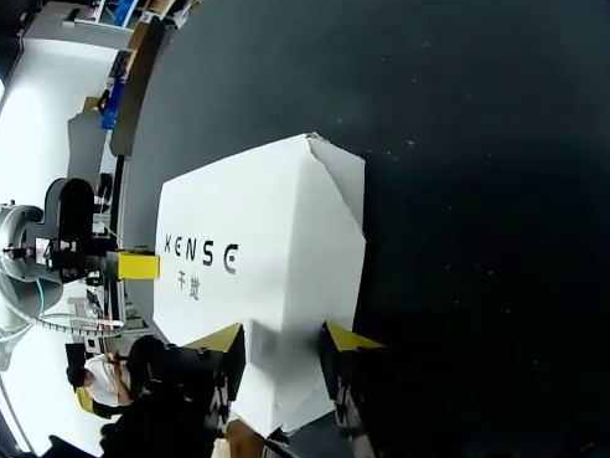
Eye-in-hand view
Pixel [285, 73] and pixel [195, 351]: which one is nearer to the camera? Answer: Pixel [195, 351].
Which is nearer in depth, pixel [134, 35] or pixel [113, 57]? Answer: Pixel [134, 35].
Between pixel [195, 351] and pixel [113, 57], what's the distance, in cm? Answer: 393.3 cm.
Given pixel [257, 41] and pixel [132, 245], return the one farther from the camera. Answer: Pixel [132, 245].
Give me the direct distance from pixel [285, 73] to pixel [132, 245]. Measure in cm. Answer: 51.0 cm.
what depth is pixel [372, 245] at
Measure in cm. Answer: 12.3 cm.
Say how far pixel [257, 41] is from pixel [372, 245]. Measure in cm. Answer: 22.5 cm.
